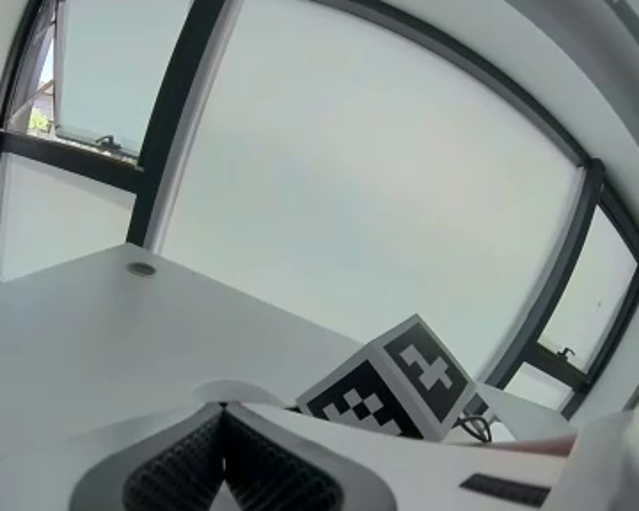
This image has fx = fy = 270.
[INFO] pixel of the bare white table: (47, 332)
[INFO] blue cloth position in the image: not visible
